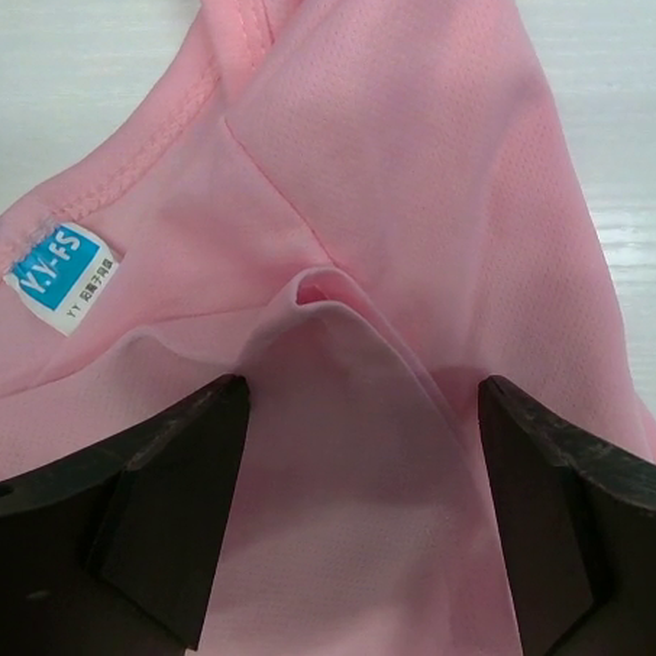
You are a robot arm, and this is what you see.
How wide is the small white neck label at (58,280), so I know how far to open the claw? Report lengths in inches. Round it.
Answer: 1 inch.
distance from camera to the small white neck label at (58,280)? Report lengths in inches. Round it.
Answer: 5 inches.
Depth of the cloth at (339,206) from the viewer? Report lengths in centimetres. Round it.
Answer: 13 centimetres.
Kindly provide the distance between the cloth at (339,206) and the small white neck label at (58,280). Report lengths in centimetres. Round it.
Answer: 7 centimetres.
